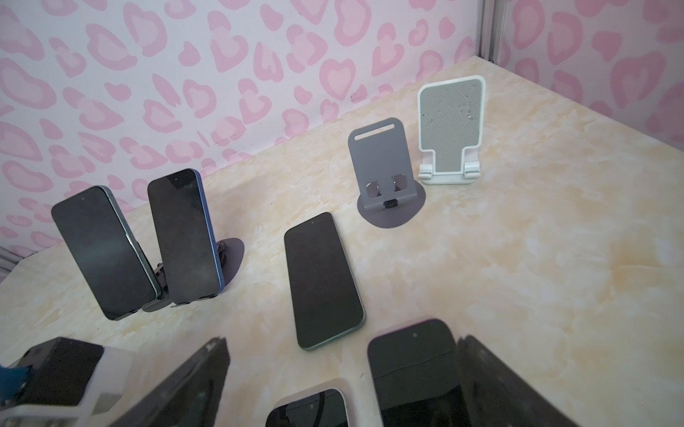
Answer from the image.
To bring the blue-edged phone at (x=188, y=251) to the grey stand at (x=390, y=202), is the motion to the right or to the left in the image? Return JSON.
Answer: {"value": "right"}
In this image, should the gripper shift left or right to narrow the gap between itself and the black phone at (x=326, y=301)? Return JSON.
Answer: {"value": "left"}
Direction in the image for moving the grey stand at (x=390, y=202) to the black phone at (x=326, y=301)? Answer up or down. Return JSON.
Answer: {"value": "down"}
